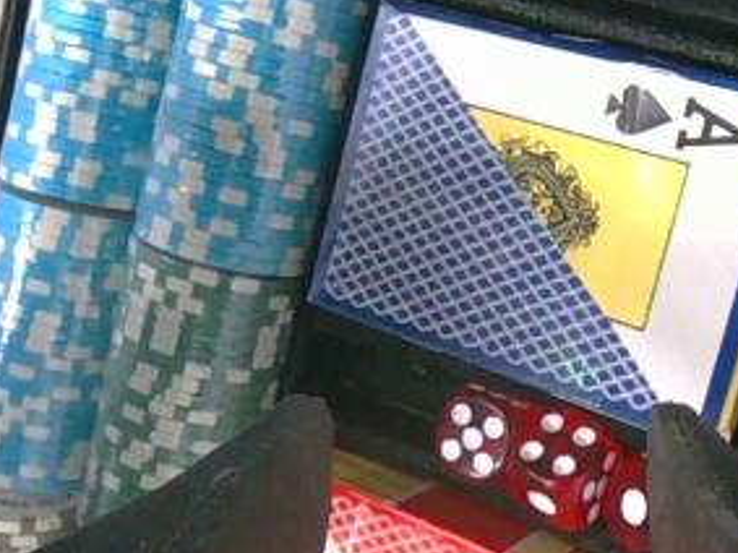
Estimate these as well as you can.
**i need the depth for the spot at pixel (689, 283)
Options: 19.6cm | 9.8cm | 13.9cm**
19.6cm

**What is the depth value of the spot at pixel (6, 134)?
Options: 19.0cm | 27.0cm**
27.0cm

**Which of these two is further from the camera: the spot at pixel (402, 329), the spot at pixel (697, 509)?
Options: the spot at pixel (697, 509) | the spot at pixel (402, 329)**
the spot at pixel (402, 329)

